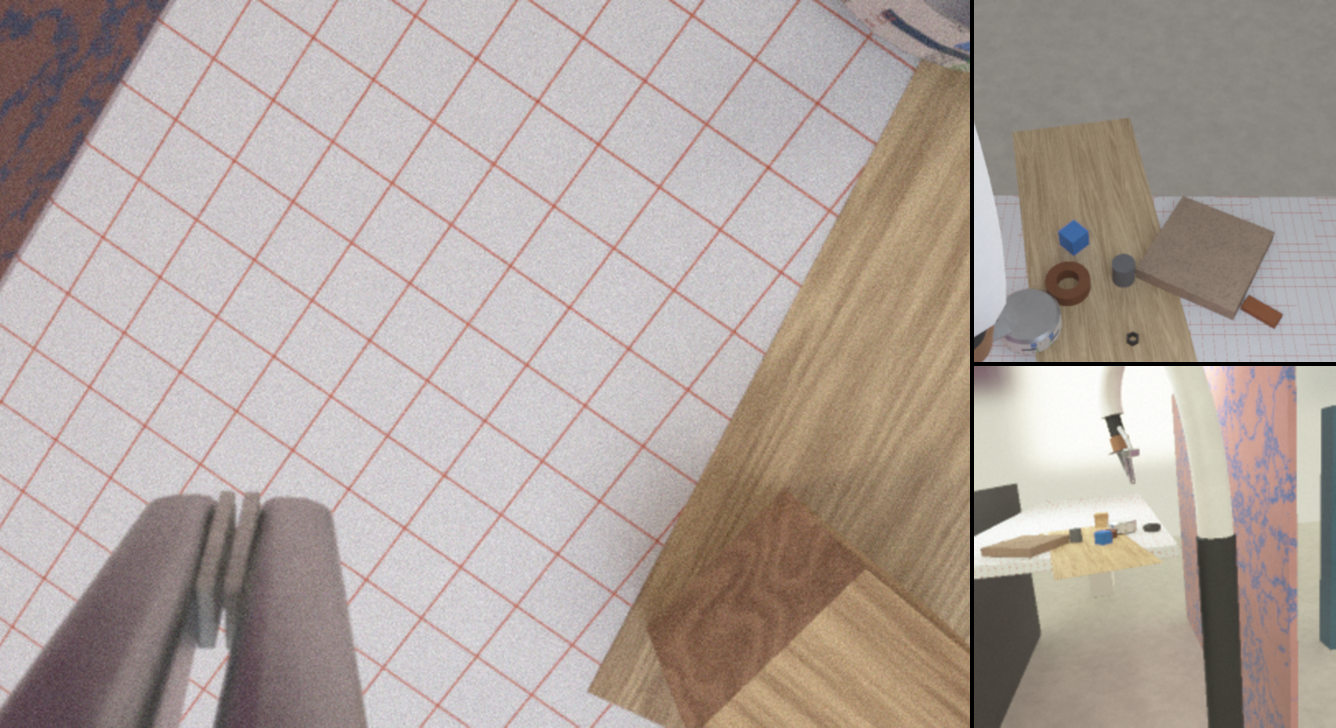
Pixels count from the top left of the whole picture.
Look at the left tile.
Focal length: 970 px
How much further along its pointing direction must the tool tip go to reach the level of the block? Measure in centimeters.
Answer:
6.1
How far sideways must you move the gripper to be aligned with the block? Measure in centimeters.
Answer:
9.1 right
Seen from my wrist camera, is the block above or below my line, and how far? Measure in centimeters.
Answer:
6.4 down
